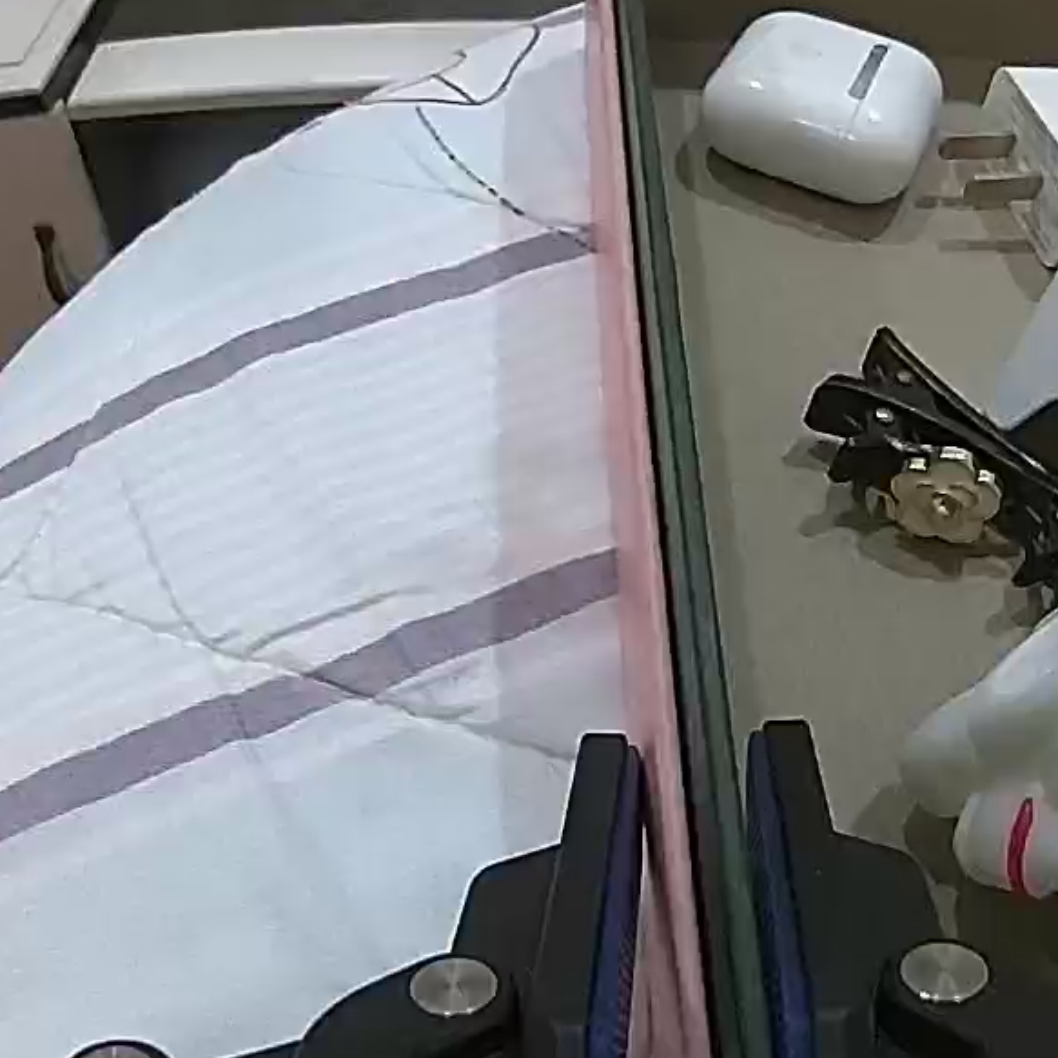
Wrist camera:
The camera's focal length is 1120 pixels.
To get the earbud case located at (821, 102) onto the hair clip, is the required image direction down or up?
down
The earbud case located at (821, 102) is fixed. To meet it, should the box located at (645, 374) go farther from the camera or closer to the camera? Reply with one of those two words.
farther
If the box located at (645, 374) marks the destination, how far should the hair clip located at (962, 492) travel left/right, up/down and forward/back as the camera sees it? In mm, please. Count right and up and forward as positive.
[-44, 13, -39]
